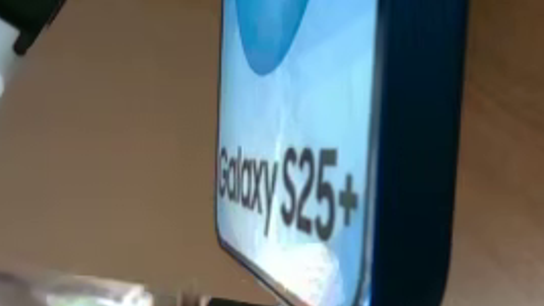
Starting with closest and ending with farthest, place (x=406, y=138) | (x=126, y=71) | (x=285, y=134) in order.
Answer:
(x=406, y=138) < (x=285, y=134) < (x=126, y=71)

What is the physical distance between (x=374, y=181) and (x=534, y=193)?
16.87 inches

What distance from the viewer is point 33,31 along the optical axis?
0.26 m

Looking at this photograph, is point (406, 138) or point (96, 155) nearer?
point (406, 138)

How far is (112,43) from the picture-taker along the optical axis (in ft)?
2.71

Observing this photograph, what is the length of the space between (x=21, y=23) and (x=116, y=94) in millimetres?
589

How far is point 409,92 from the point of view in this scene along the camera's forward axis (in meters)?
0.05

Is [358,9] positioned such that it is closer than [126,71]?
Yes

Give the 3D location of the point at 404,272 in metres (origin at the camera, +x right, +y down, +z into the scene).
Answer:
(0.010, 0.009, 0.051)

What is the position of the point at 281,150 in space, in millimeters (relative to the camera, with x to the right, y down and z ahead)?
(1, 0, 78)

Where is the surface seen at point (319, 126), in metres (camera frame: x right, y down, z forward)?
(0.005, -0.002, 0.064)

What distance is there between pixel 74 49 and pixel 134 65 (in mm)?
73

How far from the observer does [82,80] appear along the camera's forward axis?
0.82 m

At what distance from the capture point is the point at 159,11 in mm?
828

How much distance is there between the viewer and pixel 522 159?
0.46m

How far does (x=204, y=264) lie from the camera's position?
0.91m

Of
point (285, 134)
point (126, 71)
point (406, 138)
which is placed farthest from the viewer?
point (126, 71)

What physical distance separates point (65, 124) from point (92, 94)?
0.165 feet

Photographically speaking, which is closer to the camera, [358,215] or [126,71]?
[358,215]

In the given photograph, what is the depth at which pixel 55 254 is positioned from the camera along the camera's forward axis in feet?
2.85

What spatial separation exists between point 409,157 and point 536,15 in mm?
484

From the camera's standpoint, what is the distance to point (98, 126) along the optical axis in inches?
33.02

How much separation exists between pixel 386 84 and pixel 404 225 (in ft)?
0.04
